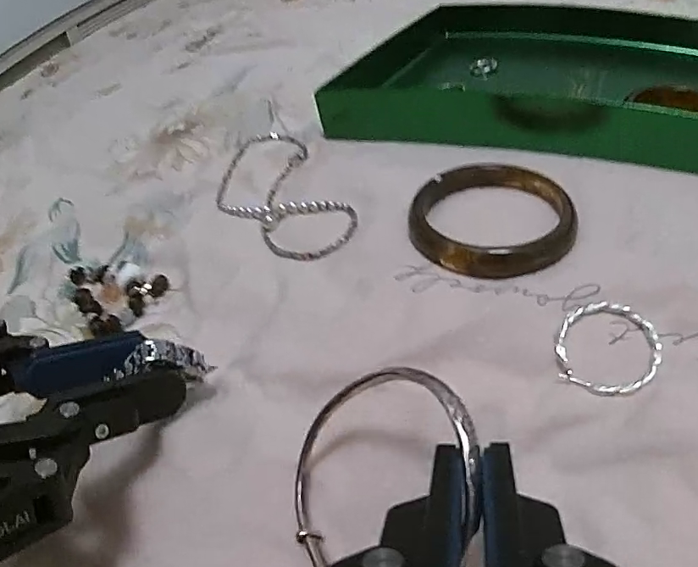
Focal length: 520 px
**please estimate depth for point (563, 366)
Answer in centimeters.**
Point (563, 366) sits about 16.5 cm away.

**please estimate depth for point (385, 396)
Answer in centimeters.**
Point (385, 396) sits about 17.8 cm away.

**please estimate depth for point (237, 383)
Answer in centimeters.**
Point (237, 383) sits about 19.9 cm away.

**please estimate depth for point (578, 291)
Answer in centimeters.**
Point (578, 291) sits about 18.5 cm away.

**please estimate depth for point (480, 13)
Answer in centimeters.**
Point (480, 13) sits about 42.0 cm away.

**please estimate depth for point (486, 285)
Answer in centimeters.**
Point (486, 285) sits about 20.0 cm away.

